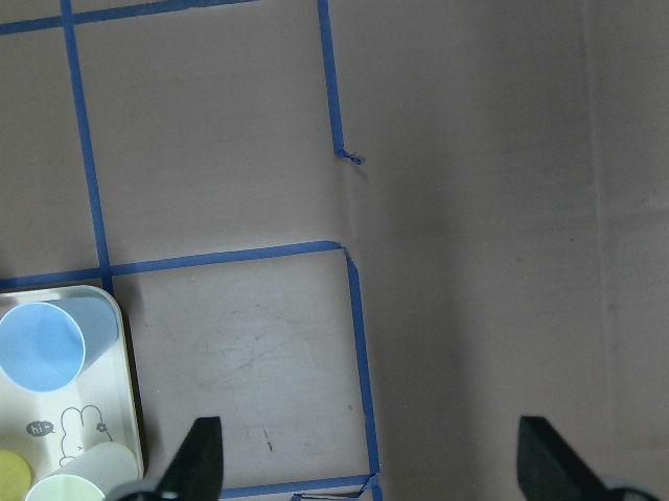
Query: Next, the distance between the surface at (x=107, y=297) and the surface at (x=306, y=387).
Result: Somewhere around 21.3 centimetres.
Query: In three-dimensional space, how far apart are the surface at (x=618, y=331) and the surface at (x=154, y=375)?
Result: 46.0 centimetres
Query: The surface at (x=154, y=375) is how far from the camera?
Result: Roughly 48.6 centimetres.
Query: Looking at this photo, what's the depth of the surface at (x=618, y=331)?
Result: Maybe 47.3 centimetres.
Query: Please give distance of the surface at (x=144, y=430) from the surface at (x=473, y=234).
Result: Just about 38.2 centimetres.
